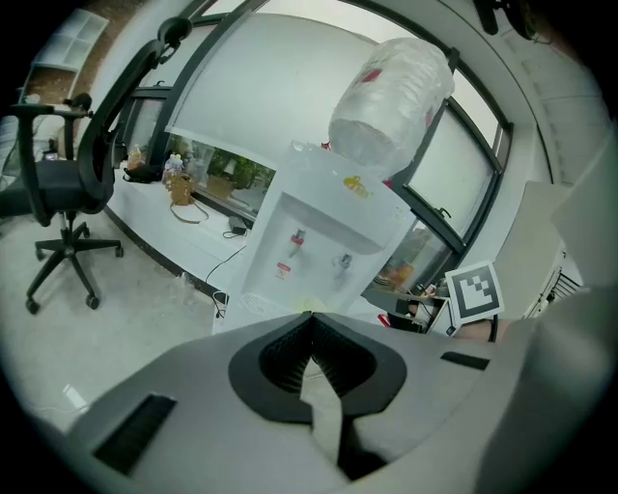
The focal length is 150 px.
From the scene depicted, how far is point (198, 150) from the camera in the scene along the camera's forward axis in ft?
2.58

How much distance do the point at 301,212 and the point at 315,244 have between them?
0.08m

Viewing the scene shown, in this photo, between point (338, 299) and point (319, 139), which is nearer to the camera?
point (338, 299)

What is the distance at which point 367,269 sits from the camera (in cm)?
32.8

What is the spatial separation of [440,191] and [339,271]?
1094 millimetres

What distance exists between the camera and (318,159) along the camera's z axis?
9.42 inches

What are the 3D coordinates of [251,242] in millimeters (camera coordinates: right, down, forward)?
(-128, -7, 307)

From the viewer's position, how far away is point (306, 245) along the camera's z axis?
33.4cm

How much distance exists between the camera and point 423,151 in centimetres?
69.0

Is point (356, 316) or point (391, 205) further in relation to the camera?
point (356, 316)

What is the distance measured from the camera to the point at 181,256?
2.136 ft

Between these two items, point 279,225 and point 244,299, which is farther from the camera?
point 244,299

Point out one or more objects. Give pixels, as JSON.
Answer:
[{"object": "clear bottle", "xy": [391, 97]}]

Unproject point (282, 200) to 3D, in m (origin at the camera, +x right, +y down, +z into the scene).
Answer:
(-0.054, -0.089, 0.274)

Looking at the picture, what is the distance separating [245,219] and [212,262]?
36.0 centimetres

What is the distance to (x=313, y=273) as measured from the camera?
1.183 ft

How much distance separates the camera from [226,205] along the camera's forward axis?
87.5 centimetres

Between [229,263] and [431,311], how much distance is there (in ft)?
2.47
